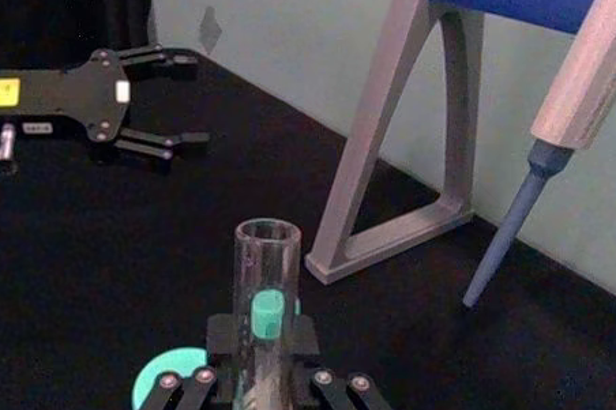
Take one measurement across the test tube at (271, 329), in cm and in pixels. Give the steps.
True span ≈ 1.5 cm
Edges: (236, 328), (293, 330)
Apparent span = √((293 - 236)² + (330 - 328)²) = 57 px
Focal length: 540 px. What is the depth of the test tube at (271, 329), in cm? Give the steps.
Distance from the camera = focal length × true span / apparent span = 540 × 1.5 / 57 = 14.2 cm
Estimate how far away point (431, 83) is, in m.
0.489
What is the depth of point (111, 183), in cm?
51.0
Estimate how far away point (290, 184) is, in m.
0.515
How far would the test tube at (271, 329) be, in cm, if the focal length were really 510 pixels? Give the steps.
Distance from the camera = focal length × true span / apparent span = 510 × 1.5 / 57 = 13.4 cm
